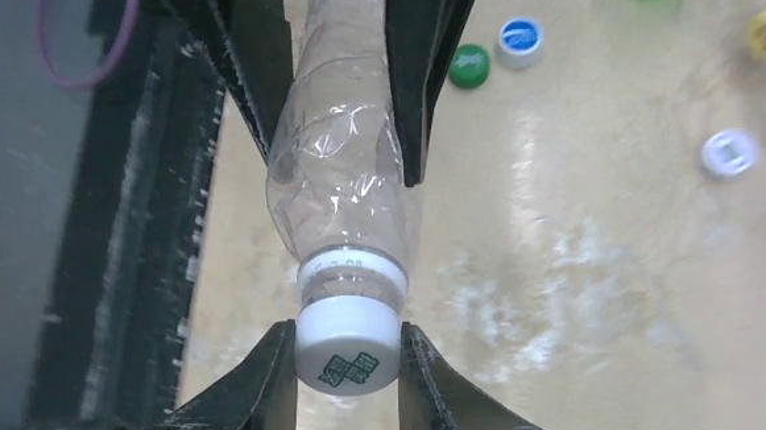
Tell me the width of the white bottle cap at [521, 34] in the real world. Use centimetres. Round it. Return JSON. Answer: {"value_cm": 3}
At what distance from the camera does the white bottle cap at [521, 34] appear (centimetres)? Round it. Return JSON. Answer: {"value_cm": 36}
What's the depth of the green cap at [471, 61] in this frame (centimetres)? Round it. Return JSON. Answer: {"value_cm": 36}
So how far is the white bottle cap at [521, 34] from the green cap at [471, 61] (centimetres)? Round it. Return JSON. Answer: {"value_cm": 4}
